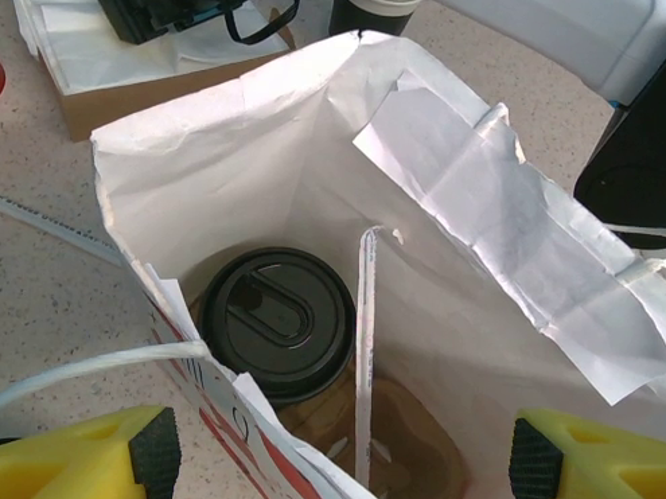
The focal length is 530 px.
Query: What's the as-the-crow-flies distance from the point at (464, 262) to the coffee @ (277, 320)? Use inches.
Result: 4 in
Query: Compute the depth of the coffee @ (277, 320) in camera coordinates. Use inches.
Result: 11 in
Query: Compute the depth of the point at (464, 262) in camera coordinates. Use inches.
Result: 9 in
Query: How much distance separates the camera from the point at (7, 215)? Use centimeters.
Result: 40 cm
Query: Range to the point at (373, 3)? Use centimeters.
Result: 46 cm
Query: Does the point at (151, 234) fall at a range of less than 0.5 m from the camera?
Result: Yes
